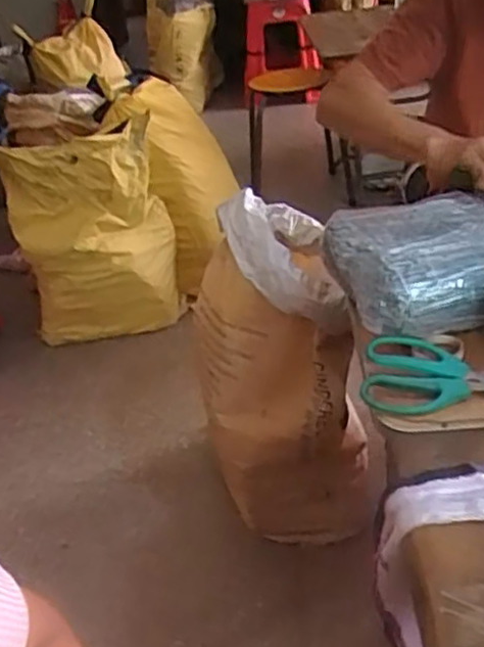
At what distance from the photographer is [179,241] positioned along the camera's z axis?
6.544ft

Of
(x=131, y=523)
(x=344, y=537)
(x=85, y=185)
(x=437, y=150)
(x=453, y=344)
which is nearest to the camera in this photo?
(x=453, y=344)

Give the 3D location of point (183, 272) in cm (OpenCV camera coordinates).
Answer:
(-16.8, -14.6, 204.6)

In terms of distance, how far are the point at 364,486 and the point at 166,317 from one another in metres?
0.823

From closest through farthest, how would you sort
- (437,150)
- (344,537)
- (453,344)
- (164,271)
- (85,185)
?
1. (453,344)
2. (437,150)
3. (344,537)
4. (85,185)
5. (164,271)

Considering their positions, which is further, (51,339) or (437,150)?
(51,339)

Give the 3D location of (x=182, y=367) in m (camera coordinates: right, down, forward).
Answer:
(-0.150, 0.109, 1.793)

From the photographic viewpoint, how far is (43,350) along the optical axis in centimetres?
201.2

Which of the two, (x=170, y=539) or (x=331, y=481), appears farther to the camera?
(x=170, y=539)

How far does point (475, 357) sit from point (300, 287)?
0.387 meters

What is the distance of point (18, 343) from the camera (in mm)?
2063

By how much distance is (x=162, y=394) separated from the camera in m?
1.752

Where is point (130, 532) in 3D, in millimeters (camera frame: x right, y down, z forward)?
(-224, 416, 1444)

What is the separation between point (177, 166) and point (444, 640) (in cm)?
155.0

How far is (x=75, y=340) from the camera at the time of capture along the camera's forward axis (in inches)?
78.36

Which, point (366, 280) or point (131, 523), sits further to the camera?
point (131, 523)

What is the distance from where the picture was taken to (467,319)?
72.6cm

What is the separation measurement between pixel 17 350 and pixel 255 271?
1.148m

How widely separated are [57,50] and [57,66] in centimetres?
6.4

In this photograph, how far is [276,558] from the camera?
1.336 metres

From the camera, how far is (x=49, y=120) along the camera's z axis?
6.154ft

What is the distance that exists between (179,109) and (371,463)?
3.539 feet

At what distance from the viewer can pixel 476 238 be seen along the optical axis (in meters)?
0.774
